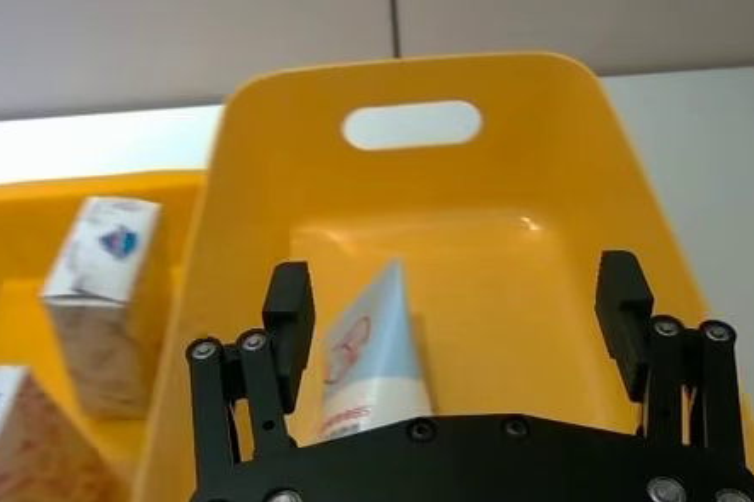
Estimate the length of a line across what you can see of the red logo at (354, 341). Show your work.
Physical span ≈ 3.9 cm
Edge pixels: (325, 380), (370, 320)
Apparent span = sqrt((370 - 325)^2 + (380 - 320)^2) = 75 px
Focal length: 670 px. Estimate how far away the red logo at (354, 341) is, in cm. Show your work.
Distance from the camera = focal length * physical span / apparent span = 670 * 3.9 / 75 = 34.8 cm
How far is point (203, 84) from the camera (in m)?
0.51
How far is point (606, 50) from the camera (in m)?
0.50
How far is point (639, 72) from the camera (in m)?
0.53
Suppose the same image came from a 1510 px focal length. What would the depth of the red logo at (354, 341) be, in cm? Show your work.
Distance from the camera = focal length * physical span / apparent span = 1510 * 3.9 / 75 = 78.5 cm
